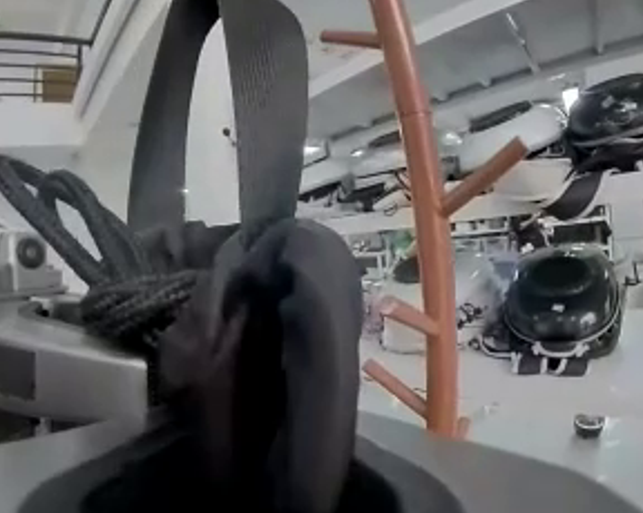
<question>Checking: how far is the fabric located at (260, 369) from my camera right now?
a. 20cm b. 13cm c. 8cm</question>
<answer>c</answer>
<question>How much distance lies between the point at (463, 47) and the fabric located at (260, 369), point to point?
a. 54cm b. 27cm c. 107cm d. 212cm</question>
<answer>c</answer>
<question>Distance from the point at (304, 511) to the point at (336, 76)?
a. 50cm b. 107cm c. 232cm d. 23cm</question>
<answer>b</answer>
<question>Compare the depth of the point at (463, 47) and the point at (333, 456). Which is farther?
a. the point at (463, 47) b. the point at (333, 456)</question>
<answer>a</answer>
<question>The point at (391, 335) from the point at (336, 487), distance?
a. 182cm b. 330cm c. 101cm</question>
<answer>c</answer>
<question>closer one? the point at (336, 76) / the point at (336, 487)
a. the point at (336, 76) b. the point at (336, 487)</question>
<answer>b</answer>
